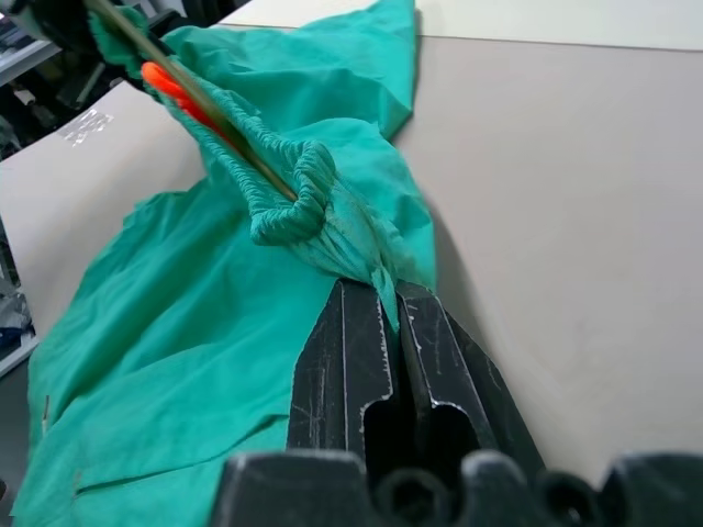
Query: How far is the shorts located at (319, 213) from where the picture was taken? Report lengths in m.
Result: I'd estimate 0.094 metres.
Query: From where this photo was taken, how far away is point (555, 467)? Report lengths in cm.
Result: Estimated at 13.8 centimetres.
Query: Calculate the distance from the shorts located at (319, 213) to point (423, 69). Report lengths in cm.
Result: Around 30.4 centimetres.
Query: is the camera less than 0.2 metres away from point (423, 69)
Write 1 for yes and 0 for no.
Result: 0
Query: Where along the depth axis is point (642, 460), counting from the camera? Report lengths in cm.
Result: I'd estimate 4.8 centimetres.
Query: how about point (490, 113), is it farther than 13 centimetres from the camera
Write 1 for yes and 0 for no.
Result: 1
